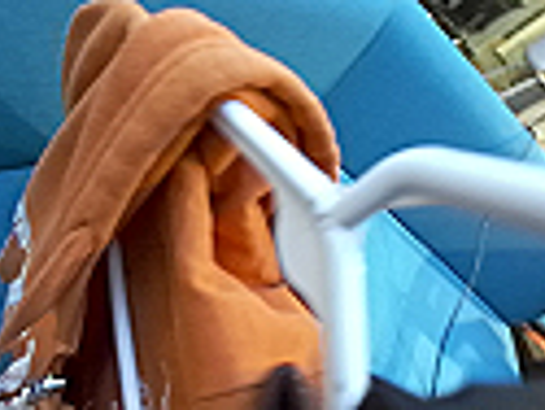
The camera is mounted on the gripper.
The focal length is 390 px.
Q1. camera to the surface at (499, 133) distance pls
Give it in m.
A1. 0.882

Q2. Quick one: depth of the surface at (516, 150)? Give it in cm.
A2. 89.7

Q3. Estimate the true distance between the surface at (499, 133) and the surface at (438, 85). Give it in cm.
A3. 17.6

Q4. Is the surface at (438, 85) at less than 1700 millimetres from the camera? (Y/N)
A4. Y.

